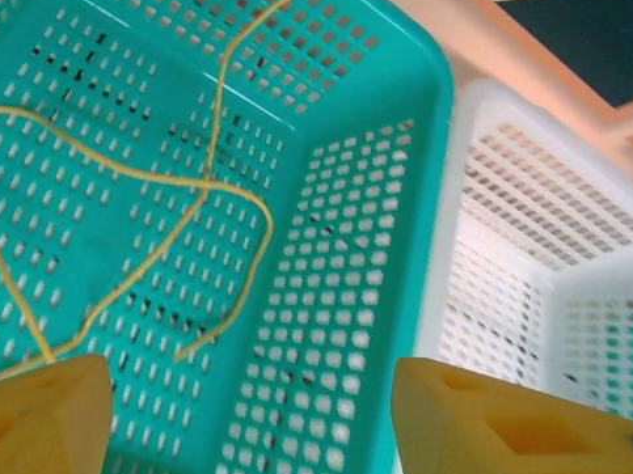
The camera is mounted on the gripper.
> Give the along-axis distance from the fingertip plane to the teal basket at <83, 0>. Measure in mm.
Roughly 264 mm.
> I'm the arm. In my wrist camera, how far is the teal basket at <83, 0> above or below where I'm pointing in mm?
Go 38 mm up.
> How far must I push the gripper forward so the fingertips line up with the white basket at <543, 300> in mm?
286 mm from the fingertips.
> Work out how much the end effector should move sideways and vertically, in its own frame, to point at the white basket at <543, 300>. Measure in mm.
Move 254 mm right and 206 mm down.
